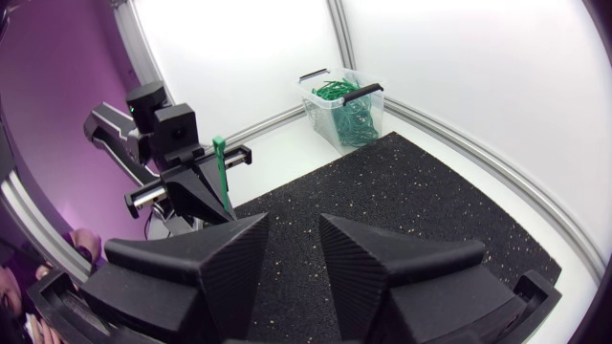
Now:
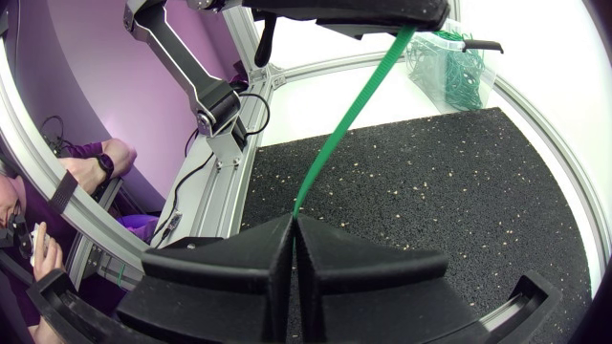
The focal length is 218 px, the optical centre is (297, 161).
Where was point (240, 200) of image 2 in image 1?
hidden
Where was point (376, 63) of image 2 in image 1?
[285, 122]
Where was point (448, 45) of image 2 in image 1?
[331, 104]
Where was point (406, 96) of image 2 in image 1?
[311, 149]
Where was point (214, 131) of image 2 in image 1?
[166, 216]
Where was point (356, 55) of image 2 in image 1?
[267, 120]
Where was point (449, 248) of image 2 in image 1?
hidden
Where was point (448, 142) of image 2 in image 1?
[347, 180]
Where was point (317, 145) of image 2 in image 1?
[247, 210]
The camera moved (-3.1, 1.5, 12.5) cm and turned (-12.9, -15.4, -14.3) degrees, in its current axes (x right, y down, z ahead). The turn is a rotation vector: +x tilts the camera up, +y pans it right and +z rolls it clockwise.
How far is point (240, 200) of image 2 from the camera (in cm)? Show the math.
Match in image 1: hidden, so can't triangulate
Depth ≈ 35.5 cm
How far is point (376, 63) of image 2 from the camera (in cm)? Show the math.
Match in image 1: (285, 122)
Lens distortion: too large to triangulate
Depth ≈ 64.0 cm
